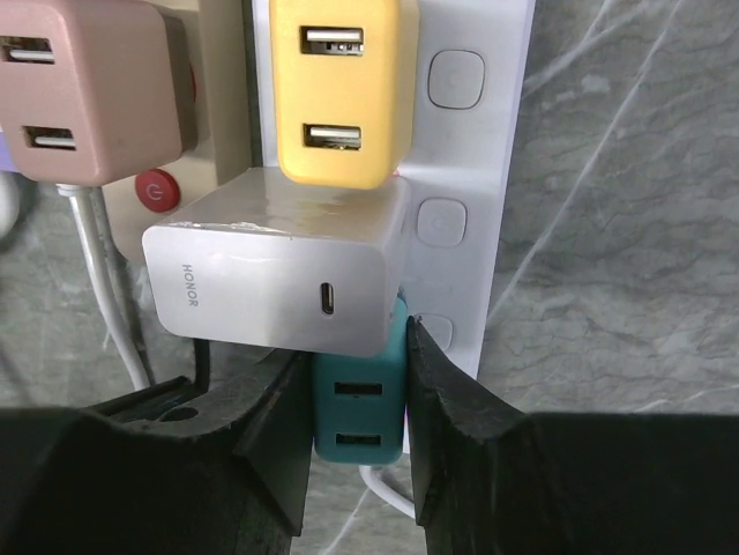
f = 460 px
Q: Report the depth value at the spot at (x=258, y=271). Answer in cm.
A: approx. 9.7 cm
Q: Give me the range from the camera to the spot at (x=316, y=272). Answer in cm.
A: approx. 9.5 cm
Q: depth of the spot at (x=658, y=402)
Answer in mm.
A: approx. 193 mm
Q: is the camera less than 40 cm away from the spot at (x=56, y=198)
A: yes
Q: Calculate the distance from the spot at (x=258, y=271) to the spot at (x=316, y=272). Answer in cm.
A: approx. 1.3 cm
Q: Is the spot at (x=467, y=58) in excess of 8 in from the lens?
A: no
